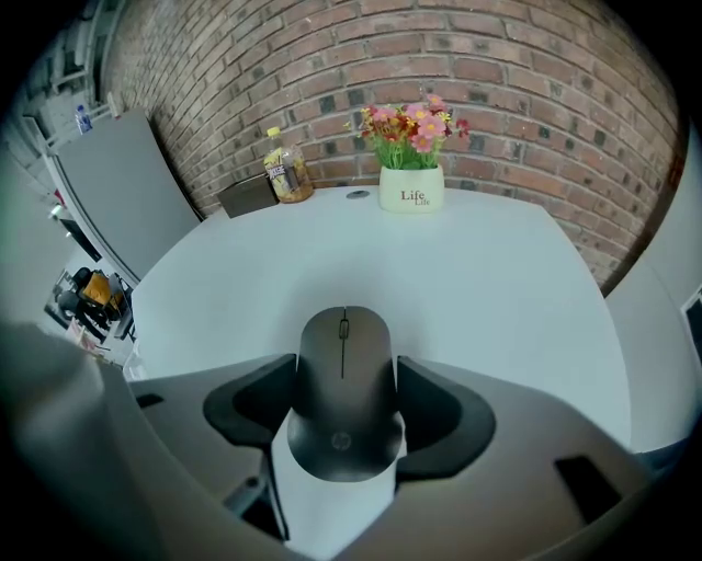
Pixel column 346, row 425 vs pixel column 400, row 342: is the first one nearer the camera? Write 1 for yes and 0 for no.

1

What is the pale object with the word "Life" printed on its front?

It is a flower pot holding colorful flowers.

What's the distance between the flower pot seen at column 411, row 186 and pixel column 400, row 342 (mm)?

245 mm

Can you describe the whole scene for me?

A gripper with dark fingers is holding a dark computer mouse over a white table. Toward the back of the table are a pot of colorful flowers, a bottle with a yellow cap and a dark box, with a brick wall behind them. Off to the left there is a grey panel and a cluttered part of the room.

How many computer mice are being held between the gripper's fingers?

Just one.

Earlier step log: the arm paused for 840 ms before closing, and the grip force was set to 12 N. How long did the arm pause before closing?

The arm paused for 840 ms before closing.

